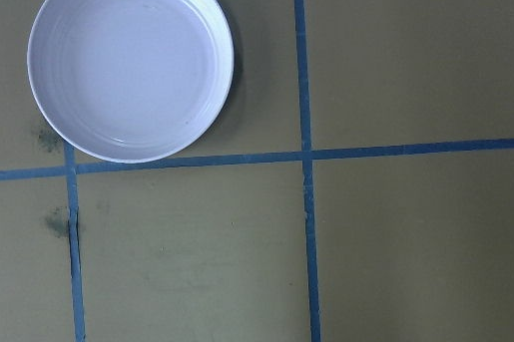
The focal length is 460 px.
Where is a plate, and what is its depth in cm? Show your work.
Position in the image: (131, 62)
Opposite edges: (27, 65), (234, 65)
Size in the image = 234 - 27 = 207 px
Physical size ≈ 19.9 cm
Depth = focal length × physical size / size in the image = 460 × 19.9 / 207 = 44.2 cm
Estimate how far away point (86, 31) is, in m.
0.46
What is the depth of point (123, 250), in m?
0.47
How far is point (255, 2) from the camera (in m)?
0.46
